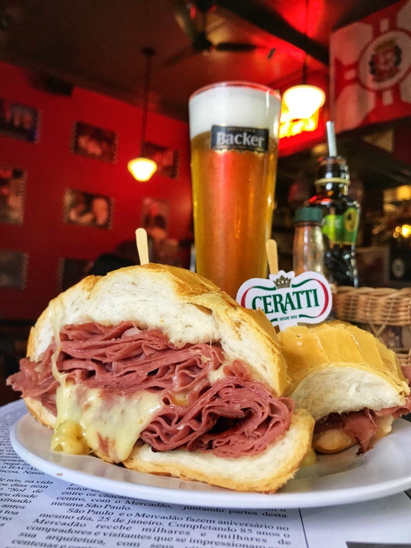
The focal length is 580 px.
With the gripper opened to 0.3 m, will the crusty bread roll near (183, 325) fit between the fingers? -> Yes.
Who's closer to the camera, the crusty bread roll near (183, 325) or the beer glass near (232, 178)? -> The crusty bread roll.
